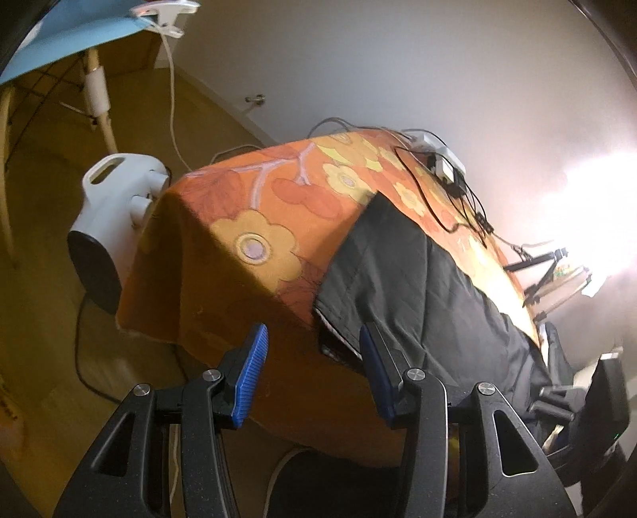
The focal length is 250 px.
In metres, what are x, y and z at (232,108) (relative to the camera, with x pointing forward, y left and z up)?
(0.793, 0.326, 0.622)

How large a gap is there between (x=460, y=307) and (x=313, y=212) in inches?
7.15

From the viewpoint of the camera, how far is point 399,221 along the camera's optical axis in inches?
9.86

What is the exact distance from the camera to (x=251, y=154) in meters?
0.201

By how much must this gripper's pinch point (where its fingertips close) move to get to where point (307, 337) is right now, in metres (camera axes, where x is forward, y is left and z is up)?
(0.012, 0.004, -0.009)

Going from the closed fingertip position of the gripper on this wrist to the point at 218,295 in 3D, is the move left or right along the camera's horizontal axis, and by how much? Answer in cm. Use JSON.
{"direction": "left", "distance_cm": 6.8}

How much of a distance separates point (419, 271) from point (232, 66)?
0.999 metres

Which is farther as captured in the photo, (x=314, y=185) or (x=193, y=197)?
(x=314, y=185)

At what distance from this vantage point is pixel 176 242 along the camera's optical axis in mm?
170

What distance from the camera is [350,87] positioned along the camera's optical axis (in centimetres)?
56.9

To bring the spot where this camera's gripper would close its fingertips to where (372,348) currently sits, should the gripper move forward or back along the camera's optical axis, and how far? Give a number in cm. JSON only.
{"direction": "back", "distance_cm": 3.8}

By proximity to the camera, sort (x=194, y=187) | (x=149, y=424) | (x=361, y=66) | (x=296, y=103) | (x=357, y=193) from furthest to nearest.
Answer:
1. (x=296, y=103)
2. (x=361, y=66)
3. (x=357, y=193)
4. (x=194, y=187)
5. (x=149, y=424)

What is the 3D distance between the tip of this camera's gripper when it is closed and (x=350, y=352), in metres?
0.025

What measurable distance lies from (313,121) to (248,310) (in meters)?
0.721

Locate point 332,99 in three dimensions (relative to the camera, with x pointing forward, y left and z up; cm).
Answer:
(61.5, -5.5, 49.6)

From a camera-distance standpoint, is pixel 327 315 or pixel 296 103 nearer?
pixel 327 315

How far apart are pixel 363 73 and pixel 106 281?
75.3cm

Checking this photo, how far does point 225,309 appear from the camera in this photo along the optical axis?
0.169 metres

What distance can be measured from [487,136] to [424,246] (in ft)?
1.632

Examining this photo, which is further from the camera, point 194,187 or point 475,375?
point 475,375

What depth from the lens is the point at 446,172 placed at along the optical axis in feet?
1.540

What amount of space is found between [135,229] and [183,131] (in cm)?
62.2

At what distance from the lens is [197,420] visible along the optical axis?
52 mm

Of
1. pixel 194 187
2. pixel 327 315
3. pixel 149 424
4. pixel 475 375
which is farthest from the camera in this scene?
pixel 475 375

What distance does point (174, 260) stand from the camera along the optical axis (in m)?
0.187

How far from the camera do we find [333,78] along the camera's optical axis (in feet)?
1.885

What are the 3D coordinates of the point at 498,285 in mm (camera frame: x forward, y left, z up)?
(390, -371, -41)
